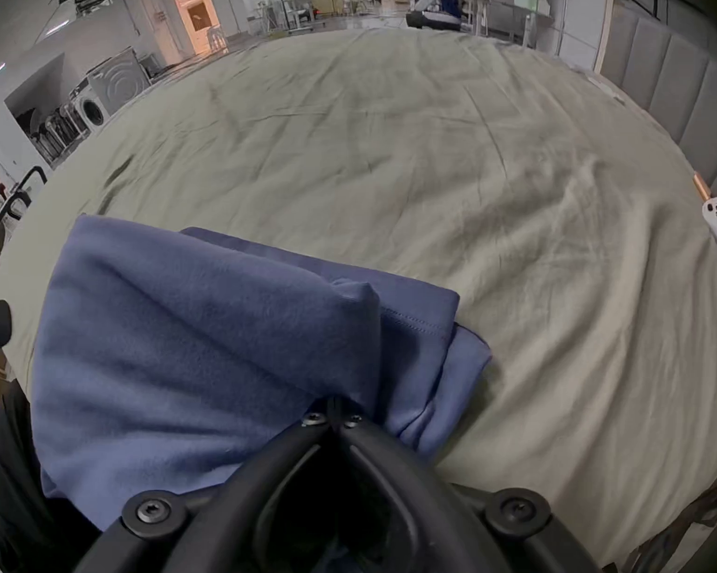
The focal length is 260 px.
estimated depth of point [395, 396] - 4 inches
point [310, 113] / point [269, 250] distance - 7 inches
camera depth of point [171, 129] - 11 inches
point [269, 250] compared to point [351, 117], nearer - point [269, 250]
